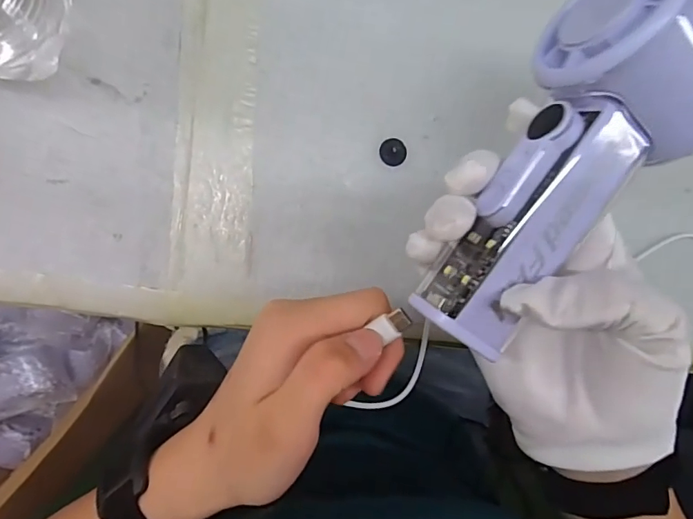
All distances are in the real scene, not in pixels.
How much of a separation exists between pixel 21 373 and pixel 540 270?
2.334 ft

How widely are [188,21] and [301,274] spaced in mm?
146

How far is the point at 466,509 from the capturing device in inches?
9.53

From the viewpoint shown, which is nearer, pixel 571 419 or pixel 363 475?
pixel 571 419

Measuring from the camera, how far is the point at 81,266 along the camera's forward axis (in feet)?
0.818

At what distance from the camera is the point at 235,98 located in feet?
0.838

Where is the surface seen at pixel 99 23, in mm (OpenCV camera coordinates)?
(-126, -120, 245)

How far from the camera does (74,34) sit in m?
0.242

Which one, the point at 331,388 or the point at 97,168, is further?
the point at 97,168

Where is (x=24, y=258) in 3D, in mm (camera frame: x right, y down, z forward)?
(-164, -1, 244)

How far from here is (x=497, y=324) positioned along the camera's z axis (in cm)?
17.8

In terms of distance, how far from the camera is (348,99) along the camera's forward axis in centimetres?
26.3

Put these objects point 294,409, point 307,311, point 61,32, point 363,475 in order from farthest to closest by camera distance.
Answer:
point 363,475 > point 61,32 > point 307,311 > point 294,409

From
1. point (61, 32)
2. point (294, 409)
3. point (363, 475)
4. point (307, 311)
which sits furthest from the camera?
point (363, 475)

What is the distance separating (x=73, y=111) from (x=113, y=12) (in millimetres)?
55

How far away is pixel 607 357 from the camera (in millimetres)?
178

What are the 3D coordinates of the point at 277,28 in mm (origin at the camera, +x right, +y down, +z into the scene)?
(-37, -123, 256)

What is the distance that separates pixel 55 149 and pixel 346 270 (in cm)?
16.2

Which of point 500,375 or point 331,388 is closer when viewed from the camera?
point 331,388

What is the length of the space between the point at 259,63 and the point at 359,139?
6.7 cm

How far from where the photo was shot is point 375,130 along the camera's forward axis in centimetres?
26.6

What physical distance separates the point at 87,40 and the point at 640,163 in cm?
26.2

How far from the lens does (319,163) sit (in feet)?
0.870
